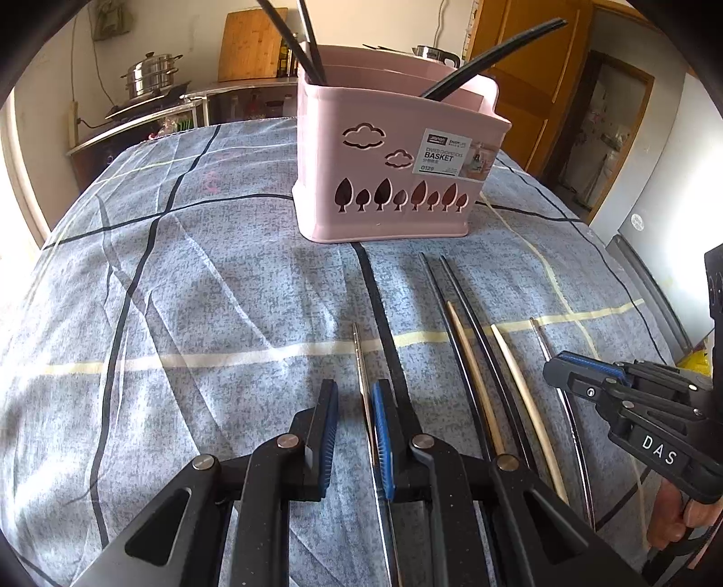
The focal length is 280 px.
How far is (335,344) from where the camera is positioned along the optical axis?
141 millimetres

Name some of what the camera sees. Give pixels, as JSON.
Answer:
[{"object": "steel pot", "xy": [149, 75]}, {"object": "cutting board", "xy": [251, 43]}]

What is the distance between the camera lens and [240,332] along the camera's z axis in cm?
13.8

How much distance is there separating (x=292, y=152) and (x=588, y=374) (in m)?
0.349

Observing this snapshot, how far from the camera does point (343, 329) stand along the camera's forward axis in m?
0.148

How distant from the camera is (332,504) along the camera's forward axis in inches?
3.79

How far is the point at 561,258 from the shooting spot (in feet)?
0.752

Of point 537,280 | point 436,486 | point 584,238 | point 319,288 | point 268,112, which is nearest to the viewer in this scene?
point 436,486

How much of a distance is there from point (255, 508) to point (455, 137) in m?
0.210

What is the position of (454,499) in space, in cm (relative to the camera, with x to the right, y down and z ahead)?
(2.4, 4.5, 5.5)

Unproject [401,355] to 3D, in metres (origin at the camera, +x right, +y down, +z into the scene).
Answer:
(0.023, 0.021, 0.143)

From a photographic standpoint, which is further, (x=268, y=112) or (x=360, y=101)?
(x=268, y=112)

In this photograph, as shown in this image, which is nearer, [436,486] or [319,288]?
[436,486]

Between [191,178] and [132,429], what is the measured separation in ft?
0.832

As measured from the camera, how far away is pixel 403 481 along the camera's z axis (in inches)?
2.63

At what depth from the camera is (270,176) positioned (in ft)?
0.785

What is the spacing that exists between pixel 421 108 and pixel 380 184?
6.0cm

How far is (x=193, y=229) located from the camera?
18.2cm
